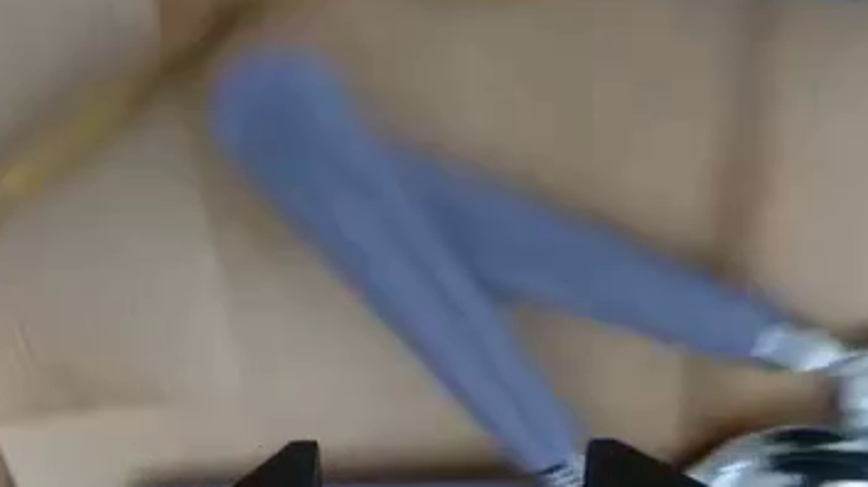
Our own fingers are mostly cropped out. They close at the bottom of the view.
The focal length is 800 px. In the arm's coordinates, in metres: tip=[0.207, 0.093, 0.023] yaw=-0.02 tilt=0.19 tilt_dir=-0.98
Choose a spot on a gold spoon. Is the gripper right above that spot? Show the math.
Gold spoon: pixel (102, 94)
Spot straight below the gripper: (433, 356)
Gap right in the picture: about -0.048 m
Gap up in the picture: about 0.044 m
Picture right, in the arm's axes = (cos(yaw), sin(yaw)) = (cos(-0.02), sin(-0.02)) = (1.000, -0.020)
Picture up, in the arm's axes = (-sin(yaw), cos(yaw)) = (0.020, 1.000)
Move = gap right * picture right + gap up * picture up = -0.048 * (1.000, -0.020) + 0.044 * (0.020, 1.000) = (-0.047, 0.045) m
New position = tip + move = (0.207, 0.093) + (-0.047, 0.045) = (0.160, 0.138) m
Distance to move = sqrt((-0.047)^2 + 0.045^2) = 0.065 m
Lined up (within 0.02 m)? 0.065 >= 0.02, so no
